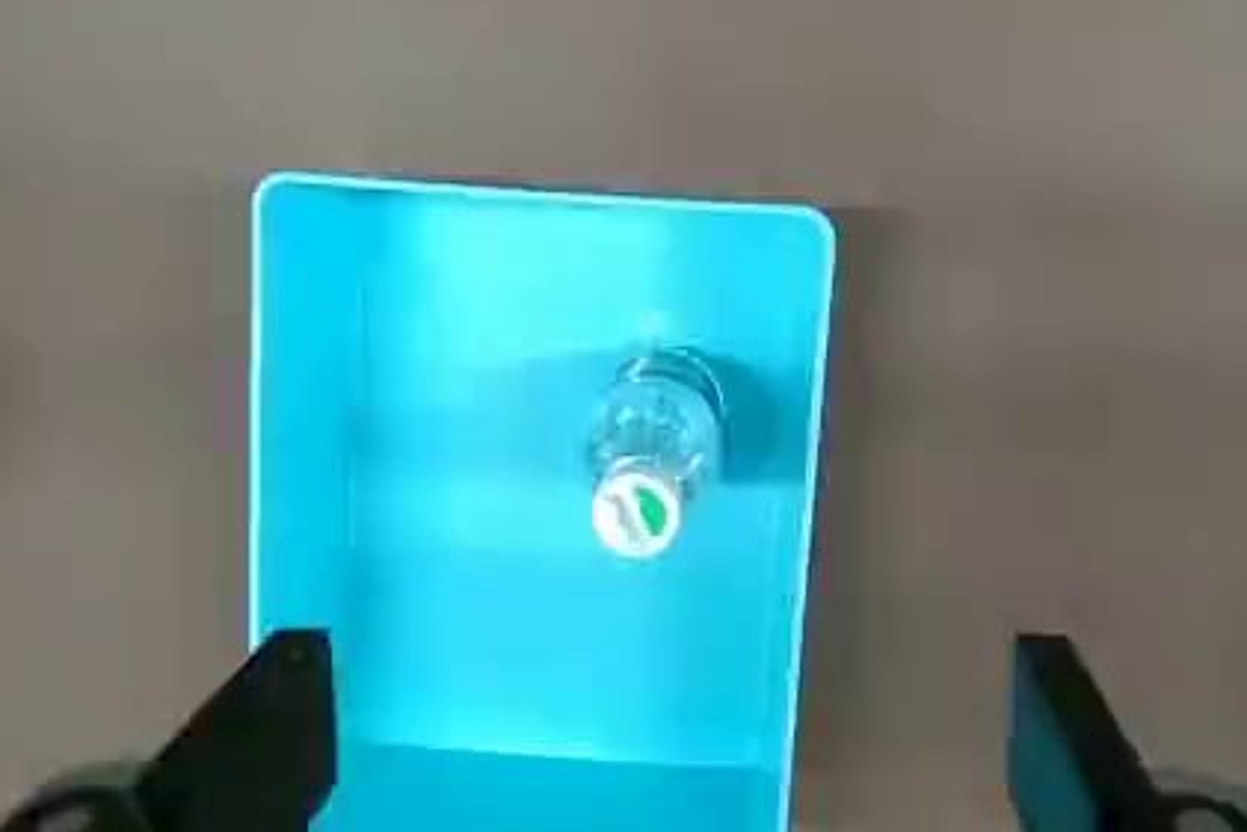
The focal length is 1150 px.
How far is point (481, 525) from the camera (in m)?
0.597
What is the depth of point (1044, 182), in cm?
56.7
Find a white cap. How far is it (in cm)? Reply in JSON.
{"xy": [638, 501], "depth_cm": 42.4}
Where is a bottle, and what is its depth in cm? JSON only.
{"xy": [659, 413], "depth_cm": 53.1}
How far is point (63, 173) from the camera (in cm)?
57.3
